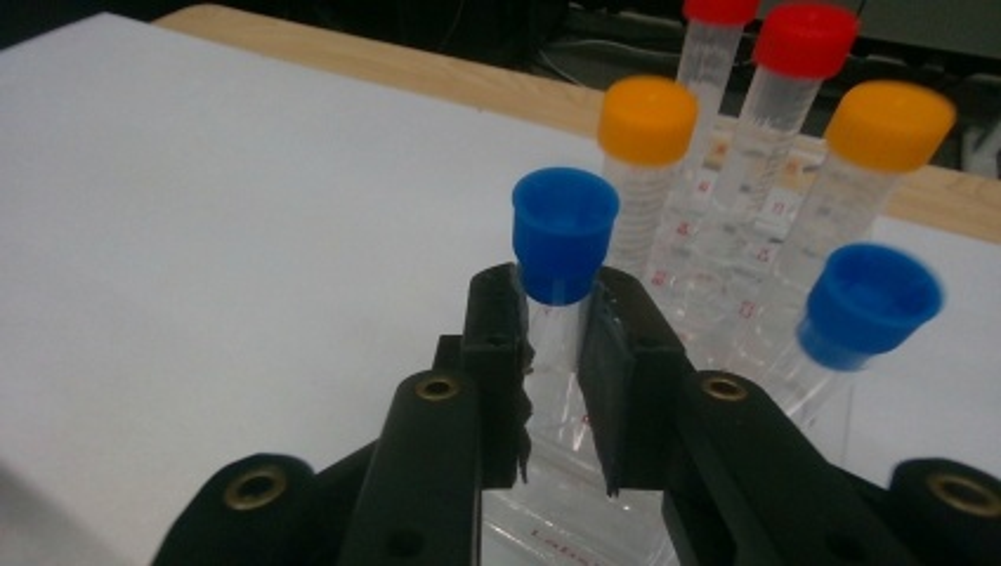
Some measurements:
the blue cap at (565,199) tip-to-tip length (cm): 1.9
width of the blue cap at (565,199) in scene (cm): 1.2
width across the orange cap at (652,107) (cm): 2.0
